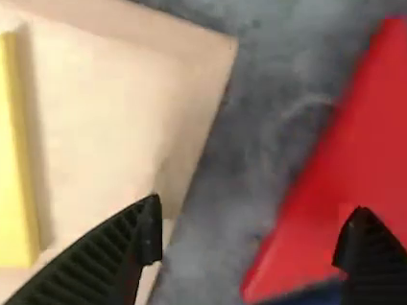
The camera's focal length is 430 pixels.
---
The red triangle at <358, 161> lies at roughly 132mm from the camera.
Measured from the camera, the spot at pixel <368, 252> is 102mm away.
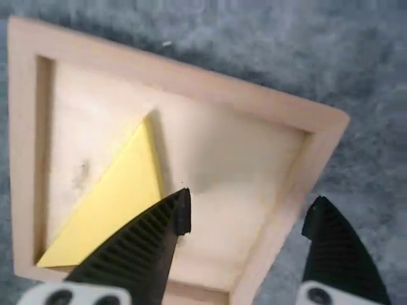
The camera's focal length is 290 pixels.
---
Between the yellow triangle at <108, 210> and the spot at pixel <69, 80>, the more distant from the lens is the yellow triangle at <108, 210>.
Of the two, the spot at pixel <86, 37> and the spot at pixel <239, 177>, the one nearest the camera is the spot at pixel <86, 37>.
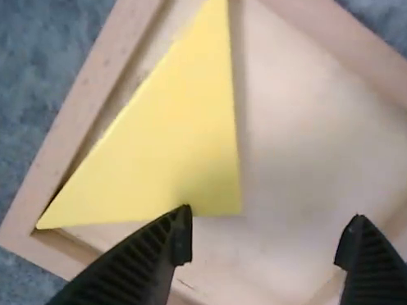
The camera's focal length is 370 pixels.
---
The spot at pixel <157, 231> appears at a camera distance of 110mm.
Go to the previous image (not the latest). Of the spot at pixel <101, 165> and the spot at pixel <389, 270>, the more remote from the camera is the spot at pixel <389, 270>.
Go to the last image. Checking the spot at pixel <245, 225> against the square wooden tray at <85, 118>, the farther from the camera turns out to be the spot at pixel <245, 225>.
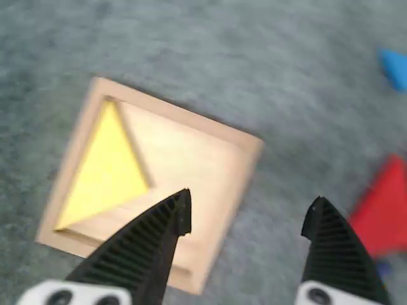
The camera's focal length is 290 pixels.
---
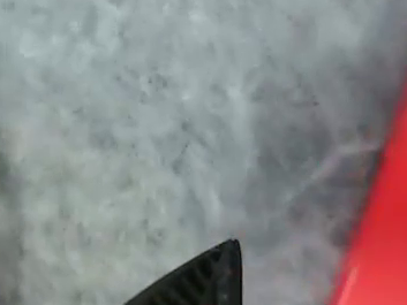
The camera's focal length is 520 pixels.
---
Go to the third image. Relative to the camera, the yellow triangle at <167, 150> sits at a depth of 114mm.
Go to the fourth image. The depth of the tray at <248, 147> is 203mm.
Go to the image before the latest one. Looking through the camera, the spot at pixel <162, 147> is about 207mm away.
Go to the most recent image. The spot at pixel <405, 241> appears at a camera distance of 116mm.
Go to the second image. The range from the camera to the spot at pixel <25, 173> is 120mm.
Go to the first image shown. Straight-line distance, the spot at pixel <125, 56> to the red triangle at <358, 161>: 76mm.
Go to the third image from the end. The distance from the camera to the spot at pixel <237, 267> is 138mm.
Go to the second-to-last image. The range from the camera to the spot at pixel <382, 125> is 215mm.
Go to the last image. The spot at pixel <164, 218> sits 130mm from the camera.
